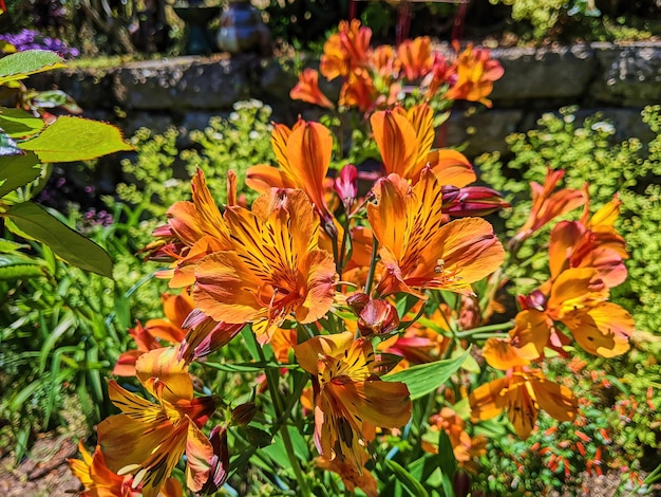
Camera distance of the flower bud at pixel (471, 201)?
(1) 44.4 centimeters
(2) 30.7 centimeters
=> 1
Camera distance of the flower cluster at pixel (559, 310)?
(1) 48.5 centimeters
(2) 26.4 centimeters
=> 1
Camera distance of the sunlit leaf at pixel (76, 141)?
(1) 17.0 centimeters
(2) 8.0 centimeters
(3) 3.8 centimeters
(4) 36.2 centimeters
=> 4
